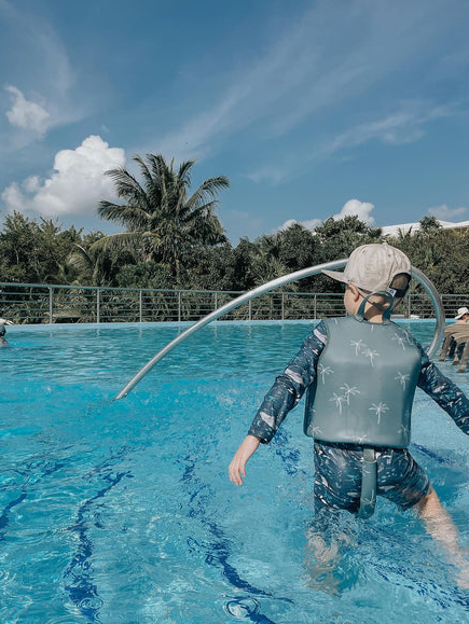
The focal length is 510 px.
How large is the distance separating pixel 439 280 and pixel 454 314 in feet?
10.3

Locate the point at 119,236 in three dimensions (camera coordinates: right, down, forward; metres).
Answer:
(-4.91, -3.21, 21.95)

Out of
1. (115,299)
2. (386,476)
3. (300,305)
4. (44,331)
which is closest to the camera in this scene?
(386,476)

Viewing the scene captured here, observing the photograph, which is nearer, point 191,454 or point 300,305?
point 191,454

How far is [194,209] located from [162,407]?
739 inches

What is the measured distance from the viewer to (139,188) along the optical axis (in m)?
23.6

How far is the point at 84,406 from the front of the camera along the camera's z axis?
5.63m

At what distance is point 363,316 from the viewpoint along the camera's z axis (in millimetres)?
2015

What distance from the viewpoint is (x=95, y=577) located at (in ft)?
6.93

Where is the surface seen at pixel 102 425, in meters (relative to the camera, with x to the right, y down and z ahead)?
(-1.26, 1.09, 4.90)

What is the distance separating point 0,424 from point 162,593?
3359 mm

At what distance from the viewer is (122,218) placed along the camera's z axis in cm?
2326

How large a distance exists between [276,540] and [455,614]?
872 mm

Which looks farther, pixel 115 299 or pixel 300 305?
pixel 300 305

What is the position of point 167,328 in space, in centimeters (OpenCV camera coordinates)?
(-223, 54, 1706)

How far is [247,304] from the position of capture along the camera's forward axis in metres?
21.3

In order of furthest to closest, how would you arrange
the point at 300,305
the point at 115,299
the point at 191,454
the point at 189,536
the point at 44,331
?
the point at 300,305 → the point at 115,299 → the point at 44,331 → the point at 191,454 → the point at 189,536

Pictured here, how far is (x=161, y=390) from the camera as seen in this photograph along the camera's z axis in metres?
6.55

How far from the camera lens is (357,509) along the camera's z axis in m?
2.07

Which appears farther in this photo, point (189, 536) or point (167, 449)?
point (167, 449)

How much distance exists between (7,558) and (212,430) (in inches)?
107

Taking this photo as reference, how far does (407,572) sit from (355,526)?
33cm

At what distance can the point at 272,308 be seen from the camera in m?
21.6
